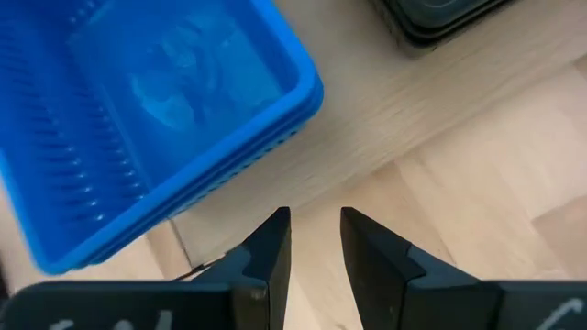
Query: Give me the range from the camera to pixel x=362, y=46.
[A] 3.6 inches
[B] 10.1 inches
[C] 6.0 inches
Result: C
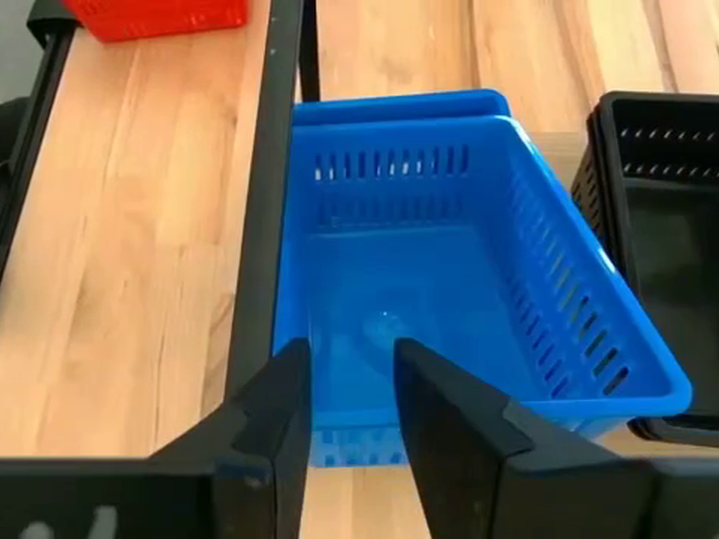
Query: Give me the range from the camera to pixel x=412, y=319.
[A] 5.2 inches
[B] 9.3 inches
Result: B
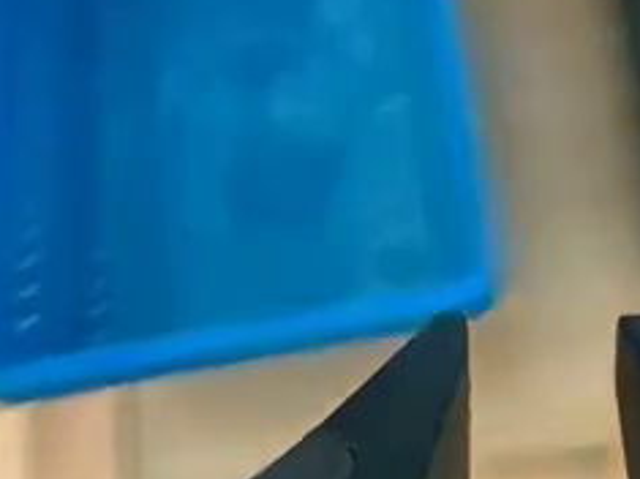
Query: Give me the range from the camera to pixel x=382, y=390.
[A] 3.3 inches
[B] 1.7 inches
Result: A
